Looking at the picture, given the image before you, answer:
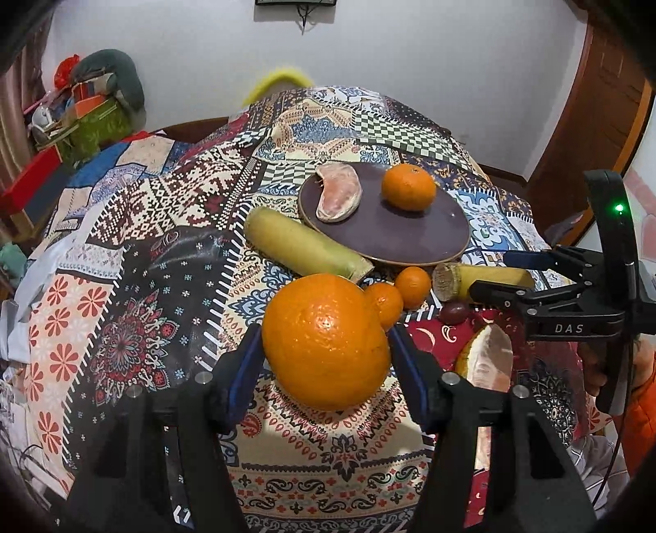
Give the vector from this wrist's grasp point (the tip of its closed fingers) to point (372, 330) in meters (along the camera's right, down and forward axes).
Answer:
(0.019, -0.006, -0.024)

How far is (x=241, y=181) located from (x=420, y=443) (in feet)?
1.06

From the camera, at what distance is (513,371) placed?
0.15 m

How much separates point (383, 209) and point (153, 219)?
0.882ft

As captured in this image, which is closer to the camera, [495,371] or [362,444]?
[362,444]

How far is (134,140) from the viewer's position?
0.66 metres

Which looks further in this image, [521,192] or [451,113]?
[521,192]

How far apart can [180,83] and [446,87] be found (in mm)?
1607

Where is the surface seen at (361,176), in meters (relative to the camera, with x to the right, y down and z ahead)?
(0.043, -0.115, 0.314)

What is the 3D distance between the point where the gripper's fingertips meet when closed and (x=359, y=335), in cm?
3.2

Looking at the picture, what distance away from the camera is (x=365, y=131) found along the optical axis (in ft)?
1.60

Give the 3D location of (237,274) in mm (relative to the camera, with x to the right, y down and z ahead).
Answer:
(-76, 8, 199)

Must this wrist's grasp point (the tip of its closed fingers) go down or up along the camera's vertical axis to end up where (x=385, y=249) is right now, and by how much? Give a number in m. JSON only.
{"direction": "up", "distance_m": 0.049}

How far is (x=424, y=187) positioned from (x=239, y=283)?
0.21m

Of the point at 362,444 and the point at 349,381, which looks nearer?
the point at 349,381

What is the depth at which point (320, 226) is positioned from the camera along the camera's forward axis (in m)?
0.24

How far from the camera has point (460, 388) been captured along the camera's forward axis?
0.223 feet

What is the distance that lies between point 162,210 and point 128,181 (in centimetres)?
58.3

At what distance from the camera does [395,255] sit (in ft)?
0.74

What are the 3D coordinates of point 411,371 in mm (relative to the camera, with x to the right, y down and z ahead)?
(30, 40, 84)

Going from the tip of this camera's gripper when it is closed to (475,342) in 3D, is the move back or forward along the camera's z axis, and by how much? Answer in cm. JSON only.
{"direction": "forward", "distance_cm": 2.8}

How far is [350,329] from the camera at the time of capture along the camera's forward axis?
10.1 cm

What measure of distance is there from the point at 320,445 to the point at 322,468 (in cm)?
1.5

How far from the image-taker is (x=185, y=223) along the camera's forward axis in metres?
0.21

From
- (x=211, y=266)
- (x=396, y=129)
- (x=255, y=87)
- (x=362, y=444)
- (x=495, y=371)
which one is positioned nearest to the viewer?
(x=362, y=444)

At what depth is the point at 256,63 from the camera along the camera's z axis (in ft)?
3.29

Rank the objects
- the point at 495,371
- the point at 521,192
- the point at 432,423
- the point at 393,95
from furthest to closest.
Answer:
the point at 521,192
the point at 393,95
the point at 495,371
the point at 432,423
